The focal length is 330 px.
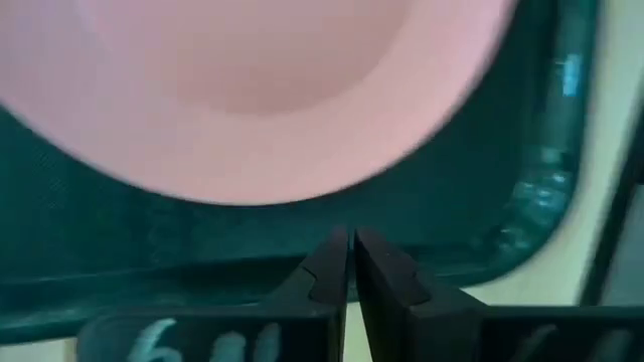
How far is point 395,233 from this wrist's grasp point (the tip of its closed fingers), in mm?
90

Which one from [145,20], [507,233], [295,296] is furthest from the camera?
[507,233]

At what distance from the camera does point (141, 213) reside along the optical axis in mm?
162

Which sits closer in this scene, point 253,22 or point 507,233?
point 253,22

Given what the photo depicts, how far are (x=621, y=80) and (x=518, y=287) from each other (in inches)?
5.94

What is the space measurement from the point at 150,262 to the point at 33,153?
0.240 feet

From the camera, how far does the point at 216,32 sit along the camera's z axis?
0.484ft

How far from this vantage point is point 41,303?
0.149m

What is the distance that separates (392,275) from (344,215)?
0.112 m

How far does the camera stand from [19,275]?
0.155 metres

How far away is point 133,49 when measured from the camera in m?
0.141

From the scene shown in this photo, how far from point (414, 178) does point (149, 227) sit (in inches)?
5.71

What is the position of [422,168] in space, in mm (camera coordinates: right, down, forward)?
(57, -9, 189)

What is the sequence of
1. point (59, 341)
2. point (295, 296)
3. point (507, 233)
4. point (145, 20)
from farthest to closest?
point (507, 233) → point (59, 341) → point (145, 20) → point (295, 296)

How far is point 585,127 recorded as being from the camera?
8.15 inches

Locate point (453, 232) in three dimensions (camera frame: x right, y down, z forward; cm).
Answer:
(7.8, 3.0, 19.7)

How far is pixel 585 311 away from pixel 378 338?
0.165 ft

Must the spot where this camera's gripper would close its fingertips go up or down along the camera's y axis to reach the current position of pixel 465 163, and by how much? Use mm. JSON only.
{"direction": "up", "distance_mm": 31}

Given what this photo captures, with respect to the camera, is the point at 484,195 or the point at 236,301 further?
the point at 484,195

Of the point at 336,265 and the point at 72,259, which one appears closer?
the point at 336,265

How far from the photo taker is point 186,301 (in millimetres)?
160

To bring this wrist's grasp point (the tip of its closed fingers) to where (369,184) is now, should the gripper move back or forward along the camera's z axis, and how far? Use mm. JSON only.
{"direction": "forward", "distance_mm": 75}

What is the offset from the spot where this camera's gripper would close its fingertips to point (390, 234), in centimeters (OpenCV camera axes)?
(2.9, 1.1, 8.3)

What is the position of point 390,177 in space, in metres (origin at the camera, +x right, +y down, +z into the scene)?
(0.038, -0.004, 0.186)

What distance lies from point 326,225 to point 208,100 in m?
0.089

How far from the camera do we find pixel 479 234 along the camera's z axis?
0.201 meters

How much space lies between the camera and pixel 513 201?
20.2cm
